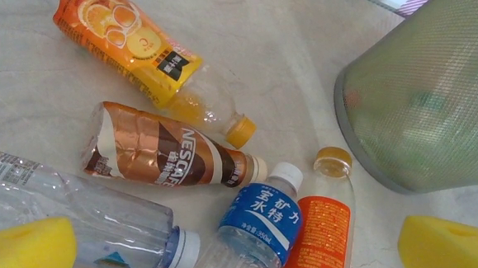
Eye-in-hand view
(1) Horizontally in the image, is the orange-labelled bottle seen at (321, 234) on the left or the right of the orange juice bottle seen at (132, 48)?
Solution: right
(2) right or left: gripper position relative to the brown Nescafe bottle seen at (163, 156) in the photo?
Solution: right
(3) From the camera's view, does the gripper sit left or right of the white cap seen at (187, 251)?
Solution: right
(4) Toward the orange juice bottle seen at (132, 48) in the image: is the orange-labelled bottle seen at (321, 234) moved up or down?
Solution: up
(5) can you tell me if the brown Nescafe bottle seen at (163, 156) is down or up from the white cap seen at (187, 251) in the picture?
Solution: up
